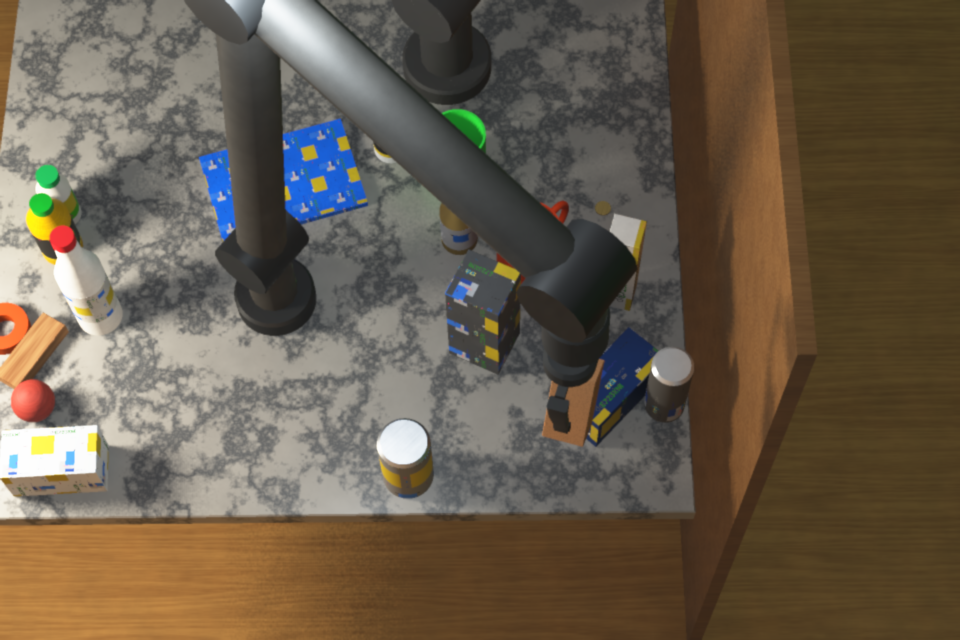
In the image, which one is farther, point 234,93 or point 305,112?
point 305,112

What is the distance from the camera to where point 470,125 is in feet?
7.918

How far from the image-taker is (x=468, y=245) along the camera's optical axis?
7.862ft

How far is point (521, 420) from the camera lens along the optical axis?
7.590 feet

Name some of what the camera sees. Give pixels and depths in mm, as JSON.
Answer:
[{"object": "ball", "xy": [32, 401], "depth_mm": 2275}]

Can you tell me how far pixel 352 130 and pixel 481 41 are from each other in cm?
22.4

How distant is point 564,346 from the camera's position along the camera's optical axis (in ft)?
5.832

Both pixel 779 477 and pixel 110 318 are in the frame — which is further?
pixel 779 477

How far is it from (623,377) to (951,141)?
4.093ft

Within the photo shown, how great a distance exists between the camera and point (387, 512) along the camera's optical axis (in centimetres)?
226.3

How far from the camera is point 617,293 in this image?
1.709m

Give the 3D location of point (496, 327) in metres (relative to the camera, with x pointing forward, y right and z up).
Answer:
(2.204, 0.021, -0.009)

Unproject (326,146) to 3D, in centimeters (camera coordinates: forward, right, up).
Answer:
(247.7, -21.5, 24.3)

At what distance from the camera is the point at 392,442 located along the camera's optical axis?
2173mm

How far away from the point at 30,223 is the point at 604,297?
96.6 cm

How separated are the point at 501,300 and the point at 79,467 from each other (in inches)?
22.43

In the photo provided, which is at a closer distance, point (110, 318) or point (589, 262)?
point (589, 262)

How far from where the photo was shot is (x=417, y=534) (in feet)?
9.596
